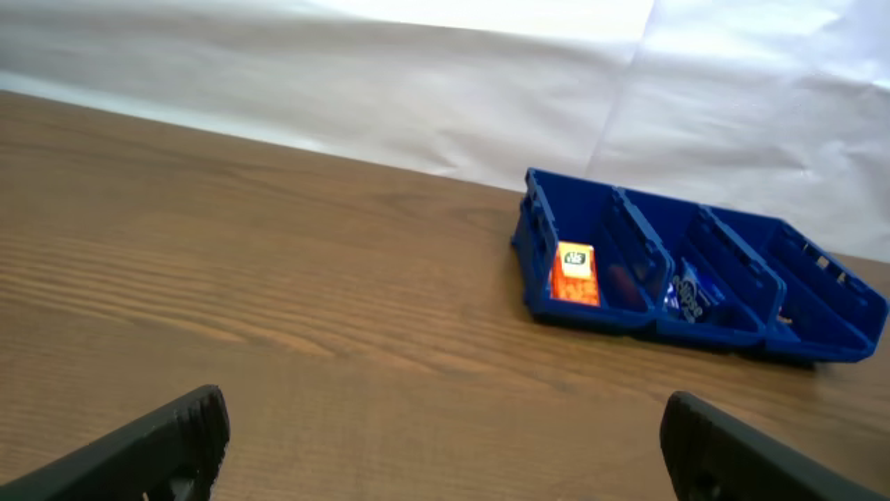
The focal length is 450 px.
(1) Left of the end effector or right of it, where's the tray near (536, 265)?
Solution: right
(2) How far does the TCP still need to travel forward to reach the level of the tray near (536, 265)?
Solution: 11.3in
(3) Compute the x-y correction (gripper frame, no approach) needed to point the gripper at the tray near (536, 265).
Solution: right by 2.8in, down by 4.5in
